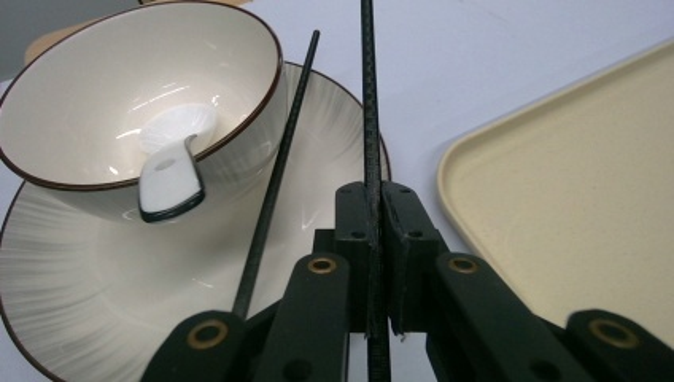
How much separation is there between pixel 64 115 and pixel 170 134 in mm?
45

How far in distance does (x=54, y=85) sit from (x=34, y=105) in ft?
0.046

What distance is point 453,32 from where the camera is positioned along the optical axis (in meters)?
0.260

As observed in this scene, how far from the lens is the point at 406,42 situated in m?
0.258

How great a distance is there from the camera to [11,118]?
14.2cm

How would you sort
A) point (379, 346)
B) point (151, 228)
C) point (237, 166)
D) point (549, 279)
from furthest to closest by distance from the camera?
1. point (151, 228)
2. point (549, 279)
3. point (237, 166)
4. point (379, 346)

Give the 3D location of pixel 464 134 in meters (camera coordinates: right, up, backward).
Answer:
(0.077, 0.034, -0.209)

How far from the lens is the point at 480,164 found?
0.636ft

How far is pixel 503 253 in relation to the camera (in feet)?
0.546

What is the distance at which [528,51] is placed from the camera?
244 mm

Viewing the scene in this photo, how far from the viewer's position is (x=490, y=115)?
0.215m

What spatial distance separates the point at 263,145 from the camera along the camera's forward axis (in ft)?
0.468

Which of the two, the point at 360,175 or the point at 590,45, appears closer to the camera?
the point at 360,175

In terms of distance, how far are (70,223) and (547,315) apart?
0.772 ft

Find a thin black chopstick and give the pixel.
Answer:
[369, 88]

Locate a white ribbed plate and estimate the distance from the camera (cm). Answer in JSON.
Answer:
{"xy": [94, 279], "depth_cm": 16.5}

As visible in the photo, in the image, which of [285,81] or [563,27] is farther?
[563,27]

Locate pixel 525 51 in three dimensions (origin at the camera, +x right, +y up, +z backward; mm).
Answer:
(134, 99, -244)

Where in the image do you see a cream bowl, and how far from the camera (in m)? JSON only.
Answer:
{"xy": [127, 72], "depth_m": 0.174}

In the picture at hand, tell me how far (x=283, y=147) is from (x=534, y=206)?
13.3 centimetres

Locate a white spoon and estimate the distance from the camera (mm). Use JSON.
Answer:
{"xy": [172, 163], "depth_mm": 103}
